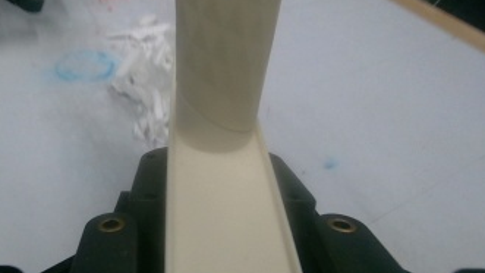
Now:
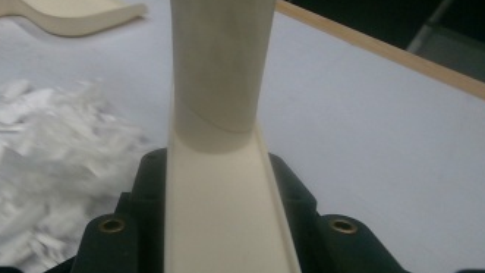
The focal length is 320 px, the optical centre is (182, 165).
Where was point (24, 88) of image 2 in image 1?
[152, 20]
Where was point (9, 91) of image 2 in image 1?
[142, 20]
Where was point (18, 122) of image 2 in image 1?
[144, 40]
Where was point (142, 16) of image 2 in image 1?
out of view
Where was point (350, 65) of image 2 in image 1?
[440, 55]
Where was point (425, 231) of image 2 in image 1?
[437, 187]
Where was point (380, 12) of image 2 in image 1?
out of view
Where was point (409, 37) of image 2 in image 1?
out of view
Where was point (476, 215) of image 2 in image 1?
out of view
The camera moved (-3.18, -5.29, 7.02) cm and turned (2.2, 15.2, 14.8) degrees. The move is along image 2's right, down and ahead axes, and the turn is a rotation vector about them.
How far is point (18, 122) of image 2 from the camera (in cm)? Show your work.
In image 1: (144, 40)
Lens distortion: small
Corrected for the turn = (144, 40) rotated by (-2.2, -15.2, -14.8) degrees = (23, 70)
Disparity in y = 70 - 122 = -52 px
Pixels from centre = 70 - 165 = -95 px
Depth = (focal length · move down - pixels from centre · move ahead) / disparity = (320 · (-5.29) - (-95) · 7.02) / (-52) = (-1692.8 - (-666.9)) / (-52) = -1025.9 / (-52) = 19.7 cm
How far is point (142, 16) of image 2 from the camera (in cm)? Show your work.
In image 1: out of view, so can't triangulate
Depth by eye ≈ 33.1 cm
